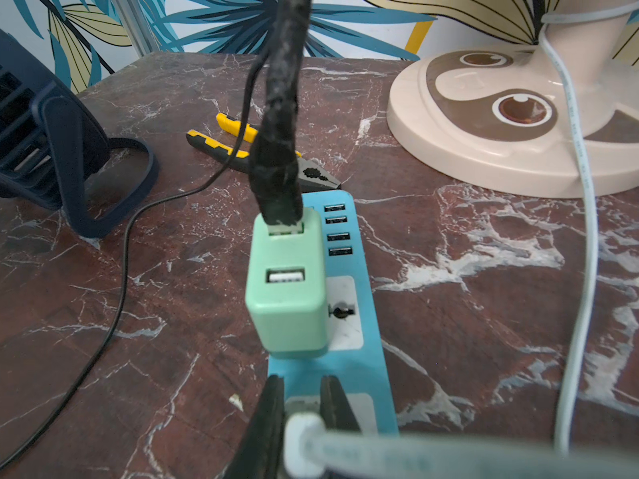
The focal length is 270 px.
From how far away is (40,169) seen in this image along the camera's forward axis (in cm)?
16.9

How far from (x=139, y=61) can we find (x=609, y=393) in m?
0.684

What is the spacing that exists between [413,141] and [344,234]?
0.422 ft

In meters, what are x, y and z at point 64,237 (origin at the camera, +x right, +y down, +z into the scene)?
(-0.214, -0.002, 0.210)

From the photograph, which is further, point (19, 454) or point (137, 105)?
point (137, 105)

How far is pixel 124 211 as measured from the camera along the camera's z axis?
220 mm

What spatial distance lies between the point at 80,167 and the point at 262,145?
18.8cm

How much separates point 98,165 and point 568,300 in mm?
336

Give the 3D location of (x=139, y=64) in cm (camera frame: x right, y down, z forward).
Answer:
(-32.8, -29.7, 46.2)

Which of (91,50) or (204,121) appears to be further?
(91,50)

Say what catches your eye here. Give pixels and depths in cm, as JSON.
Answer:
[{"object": "light blue power strip", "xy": [356, 364], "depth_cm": 10.6}, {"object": "green USB adapter", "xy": [286, 290], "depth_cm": 8.7}]

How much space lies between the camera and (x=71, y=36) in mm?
422

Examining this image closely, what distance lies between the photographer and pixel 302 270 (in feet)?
0.298

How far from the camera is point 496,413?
0.415ft

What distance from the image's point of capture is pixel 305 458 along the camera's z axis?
2.42 inches

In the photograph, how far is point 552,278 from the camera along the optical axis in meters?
0.164

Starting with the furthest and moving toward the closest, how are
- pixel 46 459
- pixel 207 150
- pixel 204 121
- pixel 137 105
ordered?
pixel 137 105, pixel 204 121, pixel 207 150, pixel 46 459

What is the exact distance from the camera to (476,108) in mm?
225
